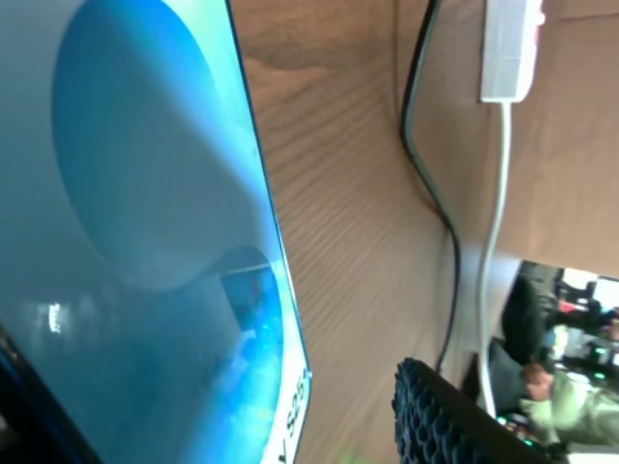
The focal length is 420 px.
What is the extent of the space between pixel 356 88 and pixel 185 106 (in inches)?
3.39

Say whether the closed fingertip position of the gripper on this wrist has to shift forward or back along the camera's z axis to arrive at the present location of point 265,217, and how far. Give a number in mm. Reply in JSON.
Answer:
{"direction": "forward", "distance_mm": 19}

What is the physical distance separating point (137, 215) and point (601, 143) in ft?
2.557

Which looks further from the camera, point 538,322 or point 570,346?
point 538,322

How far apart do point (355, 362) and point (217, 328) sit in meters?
0.120

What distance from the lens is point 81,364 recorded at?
0.068 m

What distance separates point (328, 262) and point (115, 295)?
0.096 metres

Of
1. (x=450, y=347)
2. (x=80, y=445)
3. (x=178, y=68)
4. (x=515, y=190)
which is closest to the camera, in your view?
(x=80, y=445)

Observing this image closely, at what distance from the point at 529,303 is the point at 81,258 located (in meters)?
2.249

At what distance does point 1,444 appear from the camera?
0.066 meters

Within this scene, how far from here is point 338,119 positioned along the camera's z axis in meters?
0.147

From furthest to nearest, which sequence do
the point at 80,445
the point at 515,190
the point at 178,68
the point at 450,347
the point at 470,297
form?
the point at 515,190, the point at 470,297, the point at 450,347, the point at 178,68, the point at 80,445

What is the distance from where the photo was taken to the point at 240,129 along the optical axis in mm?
101

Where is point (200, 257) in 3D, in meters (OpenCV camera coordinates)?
(-0.025, 0.006, 0.094)

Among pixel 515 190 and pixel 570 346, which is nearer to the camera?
pixel 515 190

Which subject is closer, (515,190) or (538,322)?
(515,190)

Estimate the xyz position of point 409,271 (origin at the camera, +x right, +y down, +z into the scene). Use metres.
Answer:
(0.057, 0.023, 0.248)

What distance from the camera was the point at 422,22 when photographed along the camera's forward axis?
0.644ft

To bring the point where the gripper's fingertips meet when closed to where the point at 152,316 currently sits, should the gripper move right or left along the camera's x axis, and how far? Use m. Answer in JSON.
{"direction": "left", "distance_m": 0.024}

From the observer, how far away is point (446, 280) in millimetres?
332

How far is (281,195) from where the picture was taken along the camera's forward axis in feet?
0.416

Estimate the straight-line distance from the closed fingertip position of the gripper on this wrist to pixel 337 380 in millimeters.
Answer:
102

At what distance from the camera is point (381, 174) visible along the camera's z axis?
0.188m

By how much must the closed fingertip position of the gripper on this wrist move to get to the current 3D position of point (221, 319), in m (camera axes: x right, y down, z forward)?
(-0.014, -0.013, 0.006)

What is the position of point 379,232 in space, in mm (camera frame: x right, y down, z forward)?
(32, 0, 199)

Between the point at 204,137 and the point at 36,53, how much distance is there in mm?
37

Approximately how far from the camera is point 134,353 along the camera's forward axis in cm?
7.8
